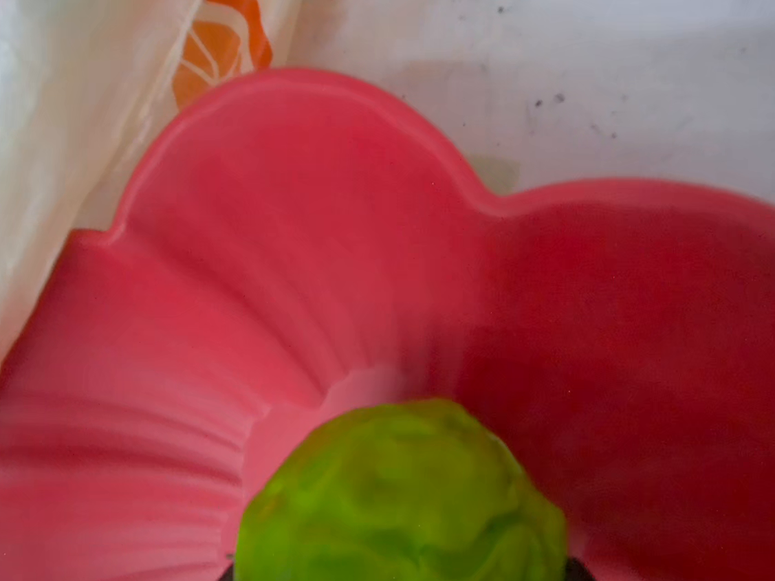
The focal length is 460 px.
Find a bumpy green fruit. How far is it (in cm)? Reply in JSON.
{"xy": [402, 544], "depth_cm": 6.6}
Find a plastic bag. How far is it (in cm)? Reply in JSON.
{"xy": [54, 103], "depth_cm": 9.3}
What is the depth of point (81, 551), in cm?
13.2
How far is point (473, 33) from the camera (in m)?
0.116
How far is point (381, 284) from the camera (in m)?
0.099
